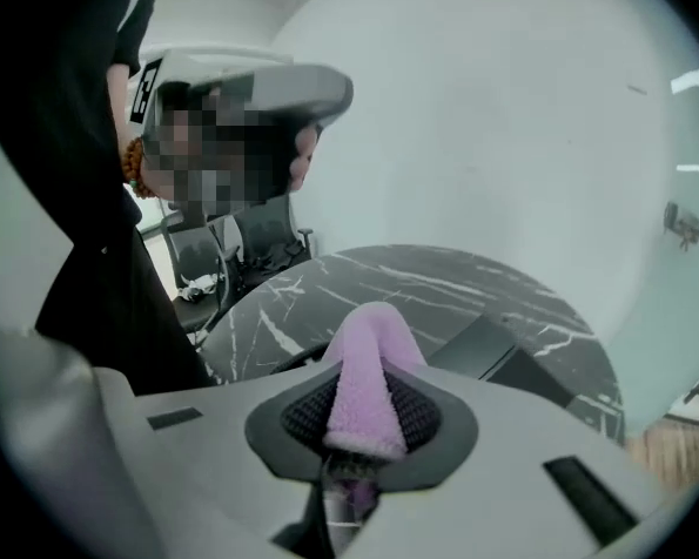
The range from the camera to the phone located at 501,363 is 11.8 centimeters.
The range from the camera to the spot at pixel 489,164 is 46.8 centimeters.
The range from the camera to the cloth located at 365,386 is 8.4 centimeters.
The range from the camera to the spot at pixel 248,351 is 27.7 centimeters.
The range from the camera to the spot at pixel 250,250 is 145.6 centimeters.
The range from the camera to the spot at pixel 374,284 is 42.8 centimeters.
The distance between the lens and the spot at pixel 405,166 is 70.9 centimeters.
